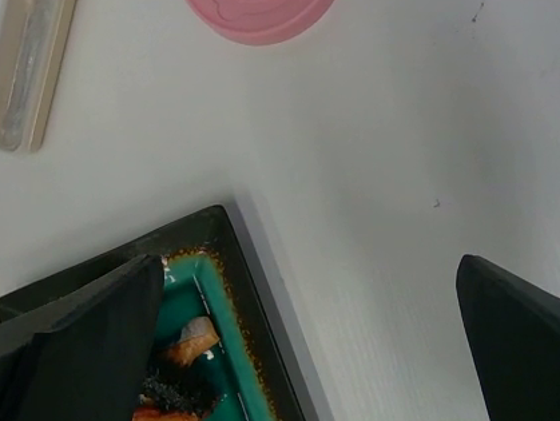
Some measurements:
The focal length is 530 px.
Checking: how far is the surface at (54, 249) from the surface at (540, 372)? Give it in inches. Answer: around 15.9 in
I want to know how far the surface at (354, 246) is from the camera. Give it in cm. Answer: around 34.9 cm
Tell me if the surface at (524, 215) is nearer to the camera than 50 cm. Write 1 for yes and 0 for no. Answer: 1
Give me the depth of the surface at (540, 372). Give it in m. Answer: around 0.094 m
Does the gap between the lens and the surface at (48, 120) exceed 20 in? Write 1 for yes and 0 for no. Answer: 0
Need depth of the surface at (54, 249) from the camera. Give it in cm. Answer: around 42.9 cm
